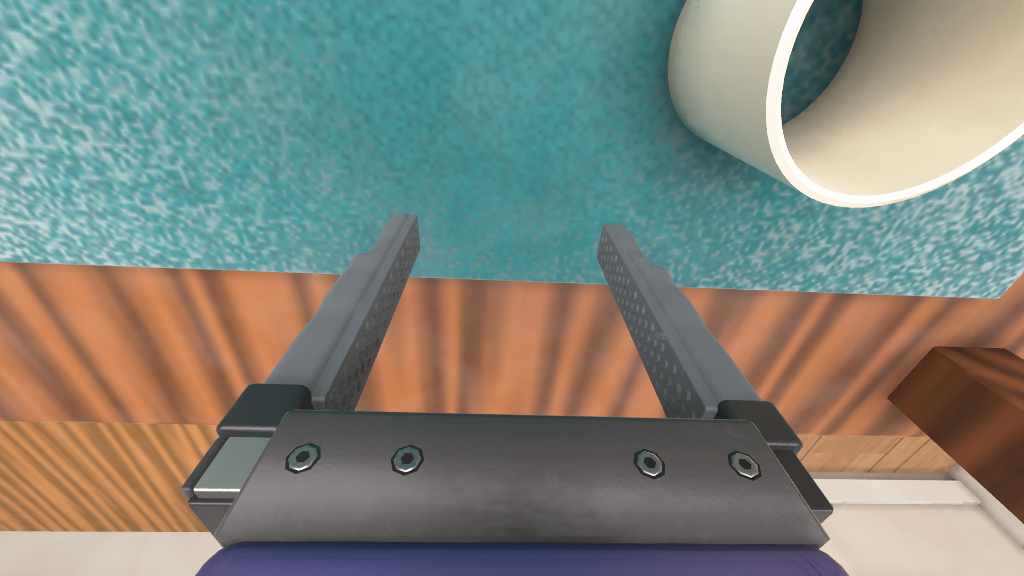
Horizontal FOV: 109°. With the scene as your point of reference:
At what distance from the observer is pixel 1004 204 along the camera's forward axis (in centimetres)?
21.0

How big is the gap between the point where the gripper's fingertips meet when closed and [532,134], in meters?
0.057

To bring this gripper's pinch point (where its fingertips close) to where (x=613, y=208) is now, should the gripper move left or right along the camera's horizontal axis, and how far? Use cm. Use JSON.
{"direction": "right", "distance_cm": 5.7}

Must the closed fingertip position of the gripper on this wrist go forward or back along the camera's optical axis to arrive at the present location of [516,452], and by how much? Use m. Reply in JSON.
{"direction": "back", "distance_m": 0.109}

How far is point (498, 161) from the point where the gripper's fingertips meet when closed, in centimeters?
4.9

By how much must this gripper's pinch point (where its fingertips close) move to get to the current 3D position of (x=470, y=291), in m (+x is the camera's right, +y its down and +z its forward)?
(-0.027, 0.026, 0.080)

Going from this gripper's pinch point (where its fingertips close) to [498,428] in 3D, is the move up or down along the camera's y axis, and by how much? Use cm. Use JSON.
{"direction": "down", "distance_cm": 4.6}

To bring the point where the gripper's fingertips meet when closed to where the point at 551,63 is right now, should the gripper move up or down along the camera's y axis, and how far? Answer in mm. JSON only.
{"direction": "up", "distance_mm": 79}

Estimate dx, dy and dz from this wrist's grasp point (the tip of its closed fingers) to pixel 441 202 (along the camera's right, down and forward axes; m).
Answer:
(-0.038, -0.024, 0.036)

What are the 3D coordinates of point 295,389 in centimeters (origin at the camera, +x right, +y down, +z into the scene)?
(-4.3, 2.0, 7.4)

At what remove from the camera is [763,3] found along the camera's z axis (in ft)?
0.346

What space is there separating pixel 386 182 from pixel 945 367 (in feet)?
1.356

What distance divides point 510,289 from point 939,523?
2546 millimetres

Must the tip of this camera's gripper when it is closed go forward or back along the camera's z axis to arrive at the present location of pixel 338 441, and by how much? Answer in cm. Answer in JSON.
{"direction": "back", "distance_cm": 10.9}

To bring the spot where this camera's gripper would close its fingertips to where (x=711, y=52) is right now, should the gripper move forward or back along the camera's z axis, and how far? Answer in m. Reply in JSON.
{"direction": "back", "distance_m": 0.036}

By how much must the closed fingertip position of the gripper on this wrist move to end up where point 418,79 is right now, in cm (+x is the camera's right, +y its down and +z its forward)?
(-4.2, -7.3, 0.3)

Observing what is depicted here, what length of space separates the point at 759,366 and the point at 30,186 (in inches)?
18.53

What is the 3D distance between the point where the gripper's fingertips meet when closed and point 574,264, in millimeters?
71

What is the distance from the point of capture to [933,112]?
0.132 m

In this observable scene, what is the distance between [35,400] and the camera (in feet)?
0.969
